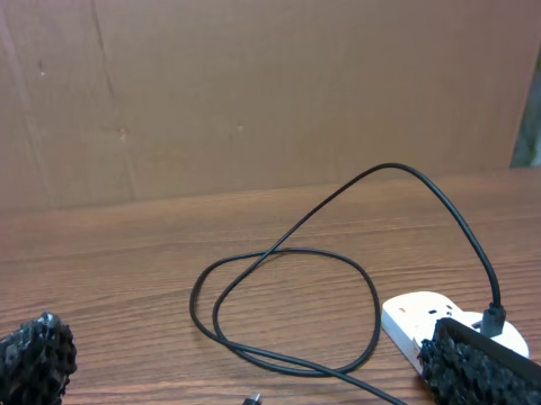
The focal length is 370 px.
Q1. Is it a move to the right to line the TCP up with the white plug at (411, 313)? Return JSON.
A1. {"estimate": true}

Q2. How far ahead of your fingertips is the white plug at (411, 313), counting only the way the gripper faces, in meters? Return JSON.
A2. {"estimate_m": 0.176}

